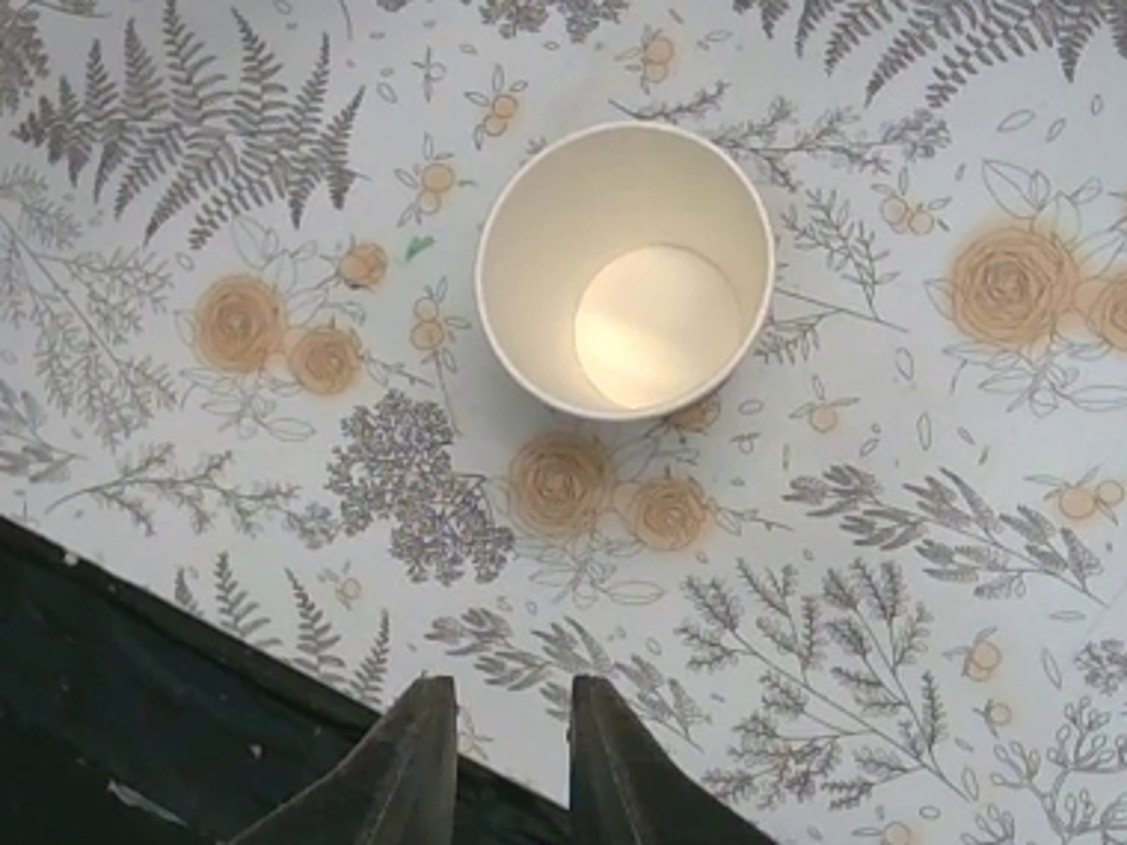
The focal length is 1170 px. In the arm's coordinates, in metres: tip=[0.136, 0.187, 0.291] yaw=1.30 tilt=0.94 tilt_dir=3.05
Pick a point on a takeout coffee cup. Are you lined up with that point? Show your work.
Takeout coffee cup: pixel (627, 250)
Where the gripper would land if it went straight down: (710, 646)
Offset right in the picture ≈ -0.027 m
Offset up in the picture ≈ 0.144 m
Picture right, in the arm's axes = (cos(yaw), sin(yaw)) = (cos(1.30), sin(1.30)) = (0.267, 0.964)
Picture up, in the arm's axes = (-sin(yaw), cos(yaw)) = (-0.964, 0.267)
Move = offset right × picture right + offset up × picture up = -0.027 × (0.267, 0.964) + 0.144 × (-0.964, 0.267) = (-0.146, 0.012) m
New position = tip + move = (0.136, 0.187) + (-0.146, 0.012) = (-0.010, 0.199) m
Distance to move = √((-0.146)² + 0.012²) = 0.146 m
Lined up (within 0.02 m)? 0.146 ≥ 0.02, so no
